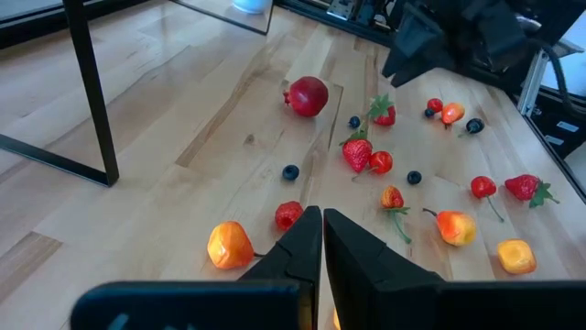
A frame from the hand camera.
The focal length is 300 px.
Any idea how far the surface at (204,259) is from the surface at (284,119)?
20.6 centimetres
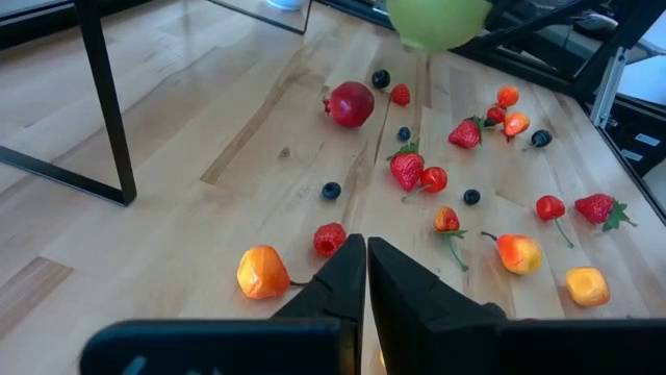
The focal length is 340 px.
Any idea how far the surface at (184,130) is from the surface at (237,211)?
10.8 centimetres
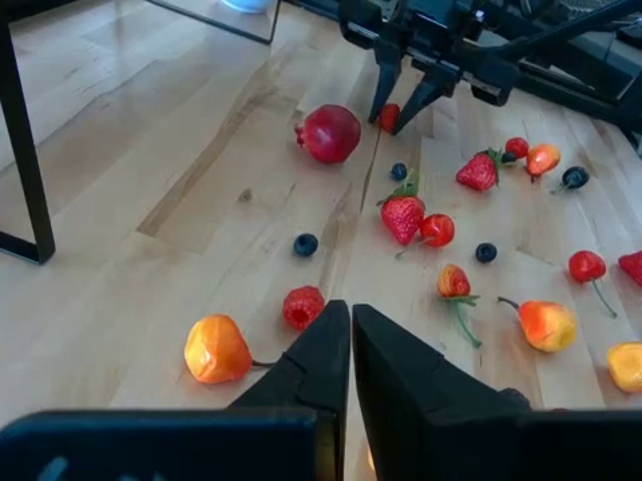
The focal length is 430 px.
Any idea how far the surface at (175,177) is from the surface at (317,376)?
28.4 centimetres
